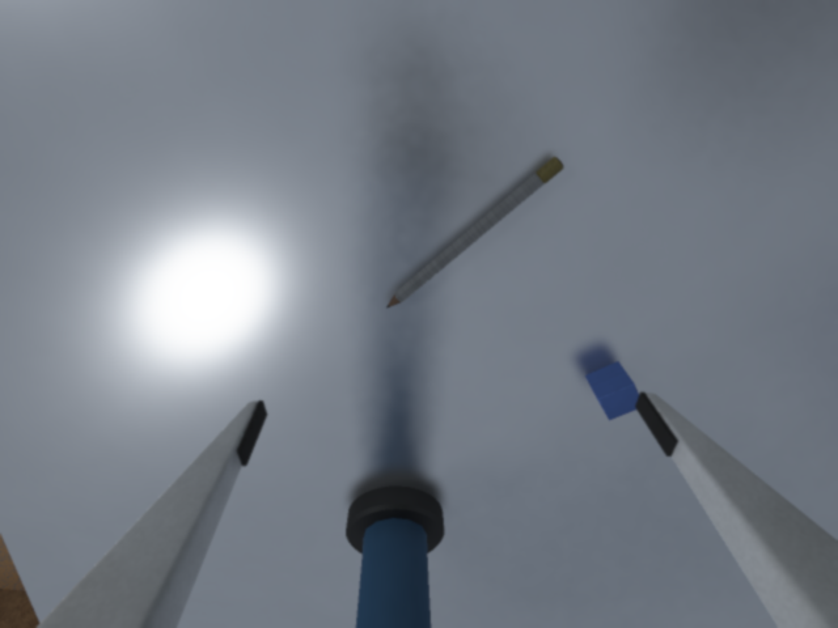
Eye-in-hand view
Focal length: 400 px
Say the depth of the pencil.
=> 0.228 meters
Looking at the gripper, is the block off to its left or its right?
=> Right
How far forward is the spot at column 699, row 107, measured from the fingertips along where the gripper points?
=> 0.159 meters
Would a 0.27 meters advance of the TCP along its approach vector fall short of the block? Write 1 for yes and 0 for no.
=> 0
Is 0.8 meters more than the distance from the fingertips to the spot at column 619, row 499? Write 1 for yes and 0 for no.
=> 1
Tell me whether the pencil is left or right of the end effector.
=> Right
Give me the depth of the spot at column 152, row 211.
=> 0.225 meters
